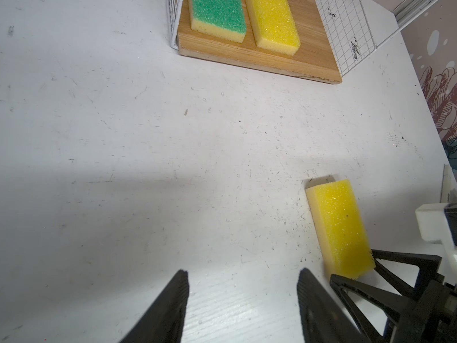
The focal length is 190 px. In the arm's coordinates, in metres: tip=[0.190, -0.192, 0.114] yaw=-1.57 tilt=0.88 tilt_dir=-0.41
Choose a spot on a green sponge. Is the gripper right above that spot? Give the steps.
Green sponge: at (217, 18)
Spot straight below the gripper: (191, 258)
Offset right in the image: about 0.004 m
Offset up in the image: about 0.252 m
Image right, in the arm's axes = (cos(yaw), sin(yaw)) = (cos(-1.57), sin(-1.57)) = (0.001, -1.000)
Image up, in the arm's axes = (-sin(yaw), cos(yaw)) = (1.000, 0.001)
Move = offset right * image right + offset up * image up = 0.004 * (0.001, -1.000) + 0.252 * (1.000, 0.001) = (0.252, -0.004) m
Target = tip + move = (0.190, -0.192) + (0.252, -0.004) = (0.442, -0.196) m
Length of the move = sqrt(0.252^2 + (-0.004)^2) = 0.252 m
Lined up (within 0.02 m)? 0.252 >= 0.02, so no
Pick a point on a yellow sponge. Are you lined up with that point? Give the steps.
Yellow sponge: at (349, 261)
Spot straight below the gripper: (191, 258)
Offset right in the image: about 0.192 m
Offset up in the image: about -0.010 m
Image right, in the arm's axes = (cos(yaw), sin(yaw)) = (cos(-1.57), sin(-1.57)) = (0.001, -1.000)
Image up, in the arm's axes = (-sin(yaw), cos(yaw)) = (1.000, 0.001)
Move = offset right * image right + offset up * image up = 0.192 * (0.001, -1.000) + (-0.010) * (1.000, 0.001) = (-0.010, -0.192) m
Target = tip + move = (0.190, -0.192) + (-0.010, -0.192) = (0.180, -0.384) m
Length of the move = sqrt((-0.010)^2 + (-0.192)^2) = 0.192 m
Lined up (within 0.02 m)? 0.192 >= 0.02, so no
